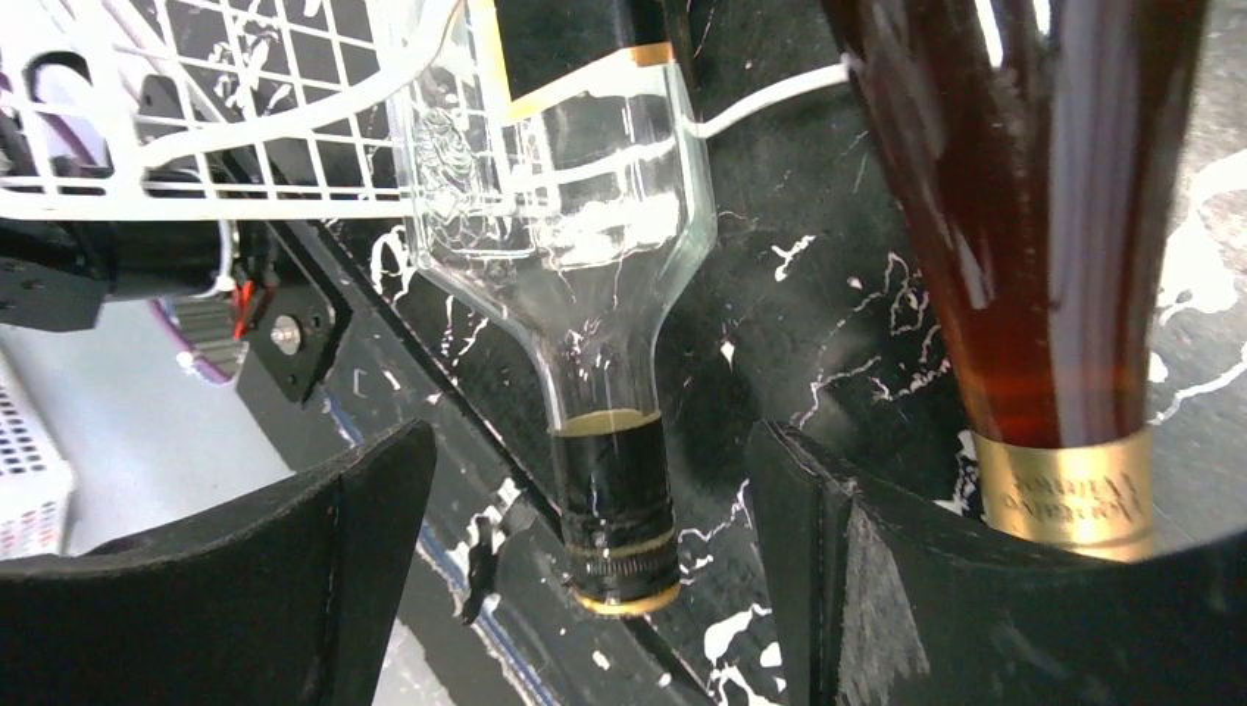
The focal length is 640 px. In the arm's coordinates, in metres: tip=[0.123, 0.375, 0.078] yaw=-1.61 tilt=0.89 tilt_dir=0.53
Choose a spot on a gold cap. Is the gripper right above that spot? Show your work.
Gold cap: pixel (1066, 496)
Going straight down, the gripper lands at: (592, 434)
Error right in the picture ~ 0.093 m
Error up in the picture ~ -0.002 m
Picture right, in the arm's axes = (cos(yaw), sin(yaw)) = (cos(-1.61), sin(-1.61)) = (-0.039, -0.999)
Picture up, in the arm's axes = (-sin(yaw), cos(yaw)) = (0.999, -0.039)
Move = error right * picture right + error up * picture up = 0.093 * (-0.039, -0.999) + (-0.002) * (0.999, -0.039) = (-0.006, -0.093) m
Goal = tip + move = (0.123, 0.375) + (-0.006, -0.093) = (0.117, 0.282) m
Length of the move = sqrt((-0.006)**2 + (-0.093)**2) = 0.093 m
Lined up (within 0.02 m)? 0.093 >= 0.02, so no
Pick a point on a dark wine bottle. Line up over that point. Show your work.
Dark wine bottle: pixel (1024, 94)
Going straight down, the gripper lands at: (592, 434)
Error right in the picture ~ 0.081 m
Error up in the picture ~ 0.067 m
Picture right, in the arm's axes = (cos(yaw), sin(yaw)) = (cos(-1.61), sin(-1.61)) = (-0.039, -0.999)
Picture up, in the arm's axes = (-sin(yaw), cos(yaw)) = (0.999, -0.039)
Move = error right * picture right + error up * picture up = 0.081 * (-0.039, -0.999) + 0.067 * (0.999, -0.039) = (0.064, -0.084) m
Goal = tip + move = (0.123, 0.375) + (0.064, -0.084) = (0.187, 0.291) m
Length of the move = sqrt(0.064**2 + (-0.084)**2) = 0.106 m
Lined up to begin with (within 0.02 m)? 0.106 >= 0.02, so no
